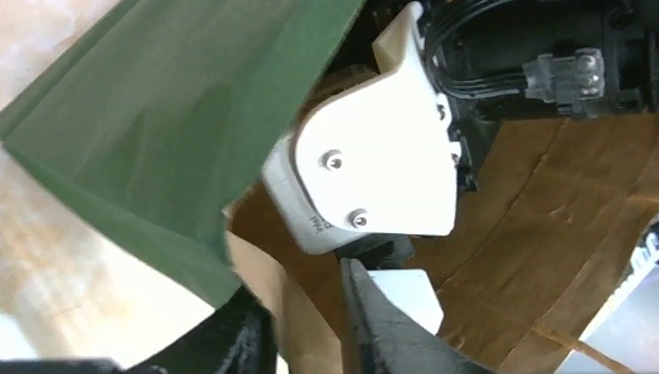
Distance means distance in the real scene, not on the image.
- How far apart, point to point, are point column 460, row 81 and point column 608, row 176?
- Estimated: 84 millimetres.
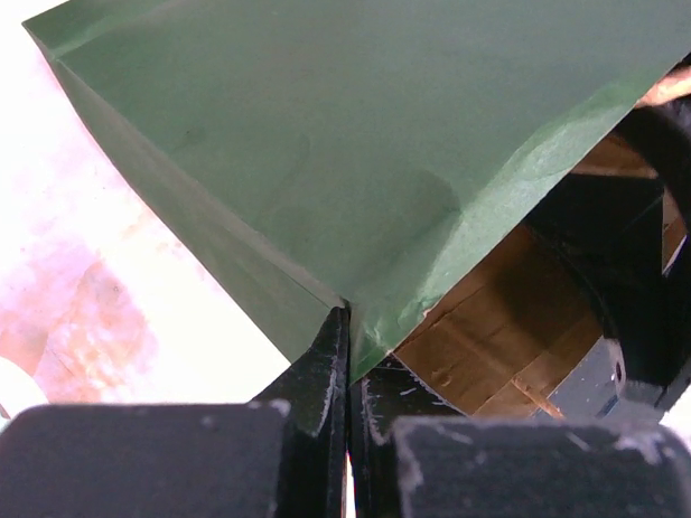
- How far apart, point to point, are point column 203, row 274 and point column 376, row 317?
- Estimated: 247 millimetres.
